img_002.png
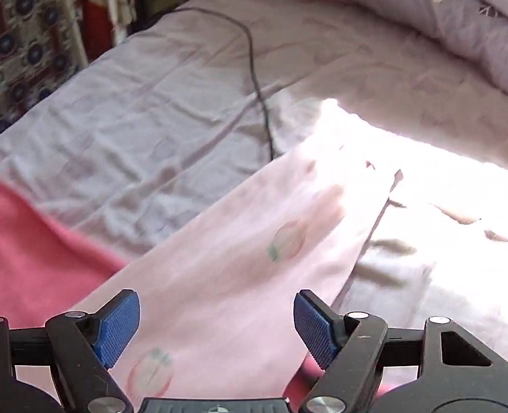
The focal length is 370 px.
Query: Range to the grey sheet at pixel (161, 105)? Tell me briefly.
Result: 15.5in, roughly.
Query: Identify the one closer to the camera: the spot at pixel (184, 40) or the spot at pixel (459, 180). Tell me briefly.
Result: It's the spot at pixel (459, 180).
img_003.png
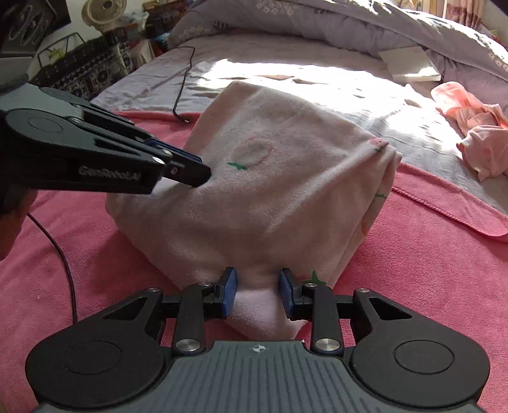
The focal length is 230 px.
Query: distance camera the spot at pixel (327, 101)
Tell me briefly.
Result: 13.7in.
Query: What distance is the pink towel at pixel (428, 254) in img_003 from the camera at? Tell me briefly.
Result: I'd say 7.2in.
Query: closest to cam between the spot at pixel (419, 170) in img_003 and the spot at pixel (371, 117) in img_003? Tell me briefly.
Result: Looks like the spot at pixel (419, 170) in img_003.
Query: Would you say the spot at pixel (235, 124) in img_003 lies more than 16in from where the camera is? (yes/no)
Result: No
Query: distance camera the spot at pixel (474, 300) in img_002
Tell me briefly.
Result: Depth: 11.0in.
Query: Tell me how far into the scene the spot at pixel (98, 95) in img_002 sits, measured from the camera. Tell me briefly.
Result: It's about 15.7in away.
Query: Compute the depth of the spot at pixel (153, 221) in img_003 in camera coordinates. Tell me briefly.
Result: 6.1in.
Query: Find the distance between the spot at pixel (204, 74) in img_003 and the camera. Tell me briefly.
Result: Estimated at 17.5in.
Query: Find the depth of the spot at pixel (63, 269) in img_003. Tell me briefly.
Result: I'd say 7.1in.
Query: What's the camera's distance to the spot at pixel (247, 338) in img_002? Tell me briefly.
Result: It's about 9.0in away.
